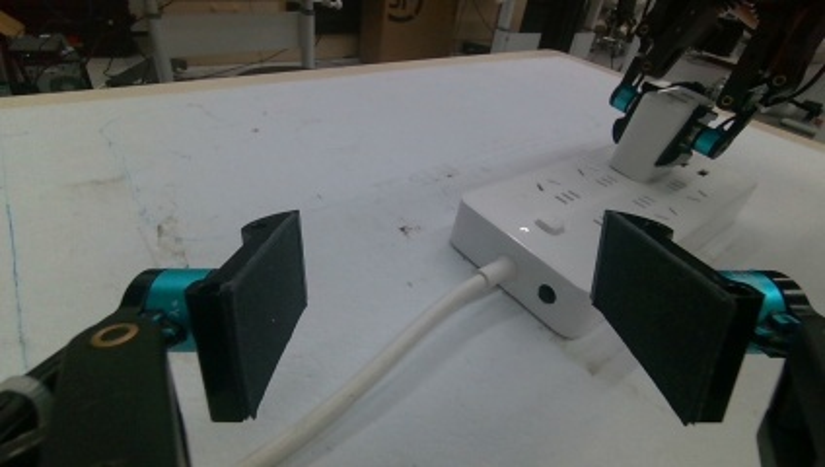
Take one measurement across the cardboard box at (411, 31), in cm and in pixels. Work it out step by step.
Physical size: about 57.0 cm
Opposite edges: (362, 31), (452, 31)
Size in the image = 452 - 362 = 90 px
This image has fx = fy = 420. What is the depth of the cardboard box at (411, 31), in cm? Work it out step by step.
Depth = focal length * physical size / size in the image = 420 * 57.0 / 90 = 266.0 cm
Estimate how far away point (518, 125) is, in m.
0.40
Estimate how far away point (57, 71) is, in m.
1.23
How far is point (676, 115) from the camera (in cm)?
24.1
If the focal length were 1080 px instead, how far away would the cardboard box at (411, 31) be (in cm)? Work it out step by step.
Depth = focal length * physical size / size in the image = 1080 * 57.0 / 90 = 684.0 cm
